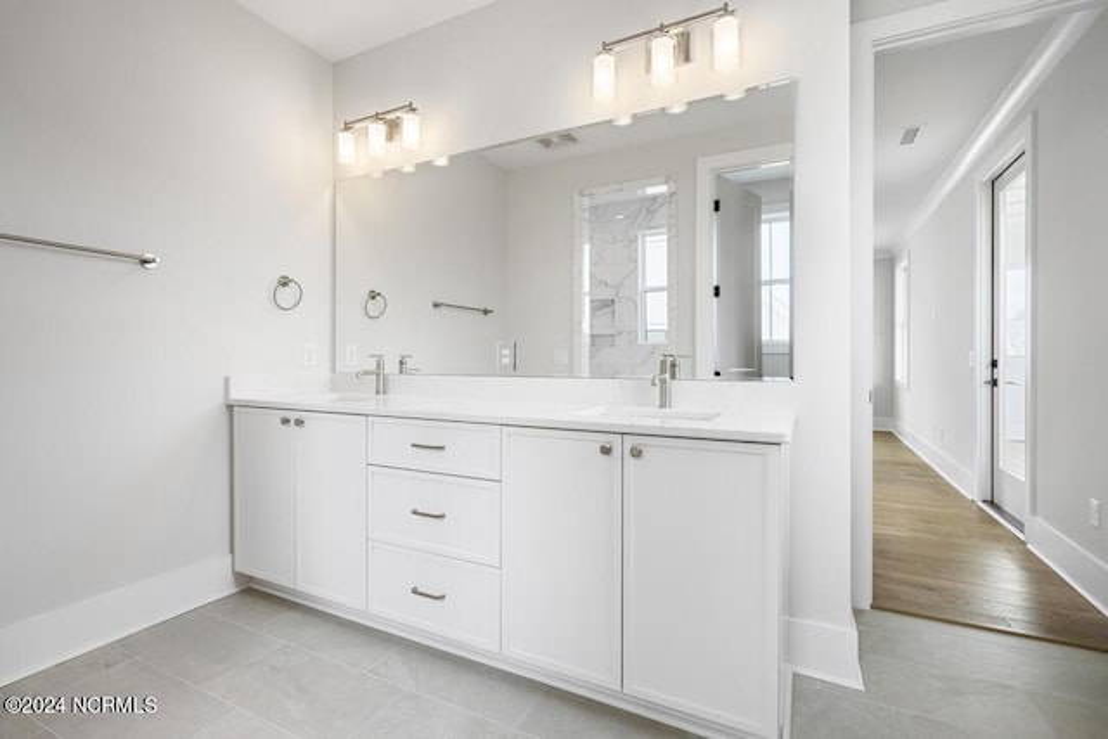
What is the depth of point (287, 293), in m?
2.562
